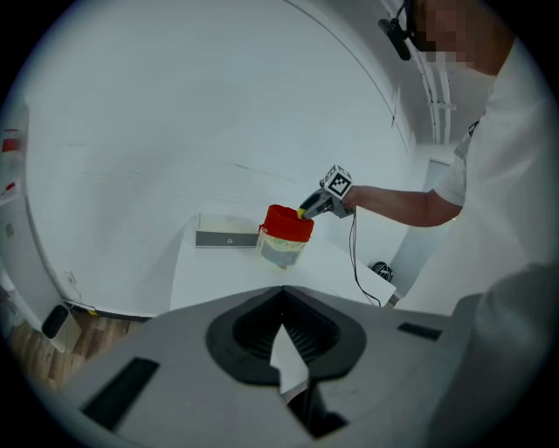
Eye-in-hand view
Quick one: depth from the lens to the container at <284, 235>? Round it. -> 0.42 meters.
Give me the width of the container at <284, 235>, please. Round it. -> 0.17 meters.
